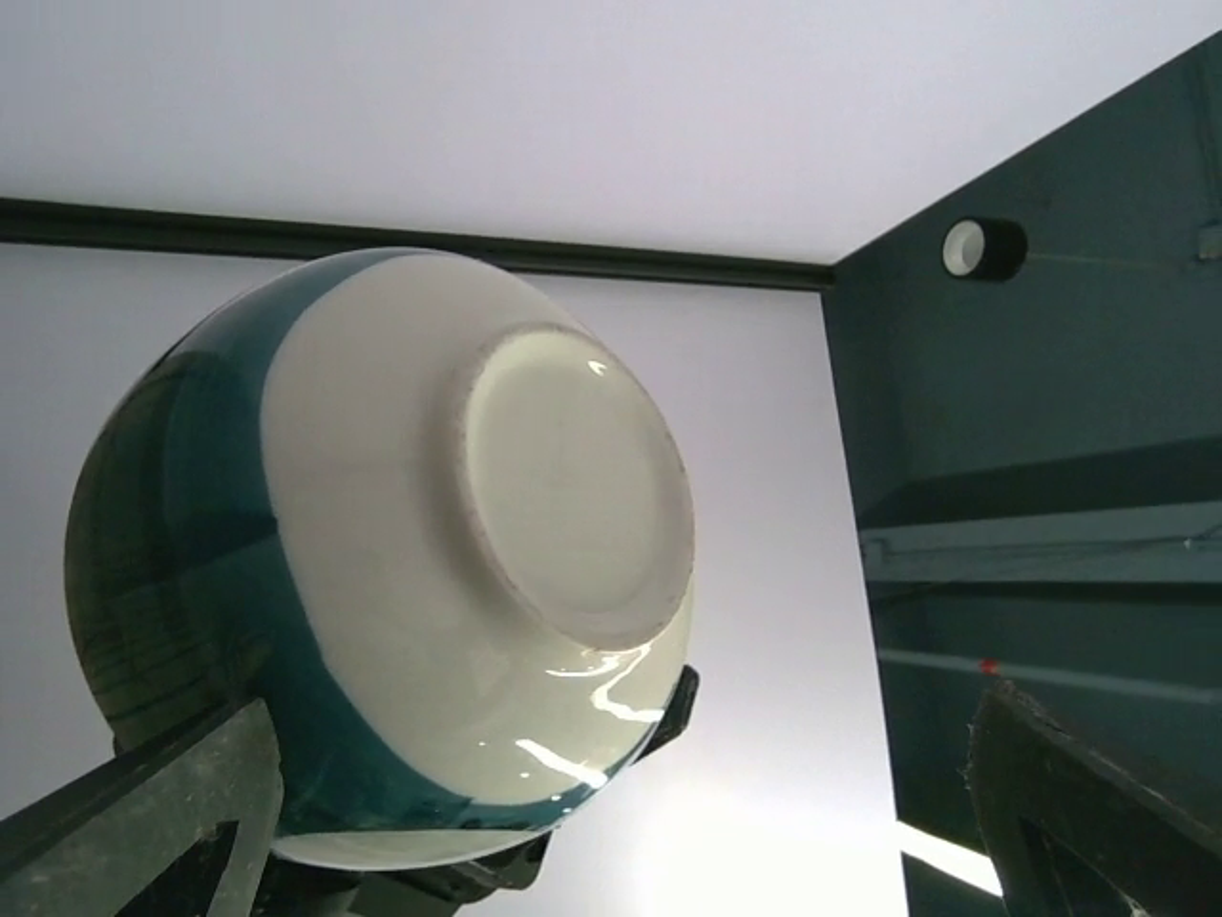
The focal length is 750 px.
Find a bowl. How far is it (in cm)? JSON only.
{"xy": [384, 507], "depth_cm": 9.4}
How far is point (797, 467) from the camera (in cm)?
89.7
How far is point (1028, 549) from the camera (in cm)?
210.8
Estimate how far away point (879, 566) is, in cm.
264.6
